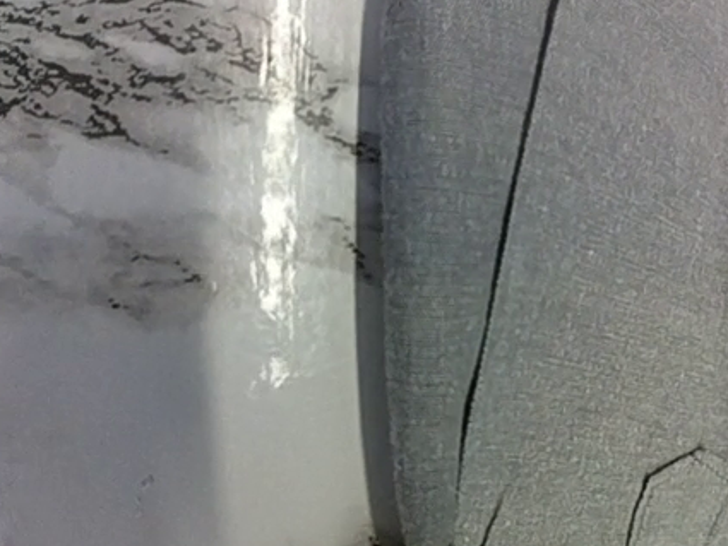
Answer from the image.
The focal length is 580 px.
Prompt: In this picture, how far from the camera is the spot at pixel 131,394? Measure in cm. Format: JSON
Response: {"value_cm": 7.8}

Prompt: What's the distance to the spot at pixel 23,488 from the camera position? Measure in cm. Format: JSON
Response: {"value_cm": 7.4}

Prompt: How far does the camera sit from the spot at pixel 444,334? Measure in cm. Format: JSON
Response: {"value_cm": 8.6}

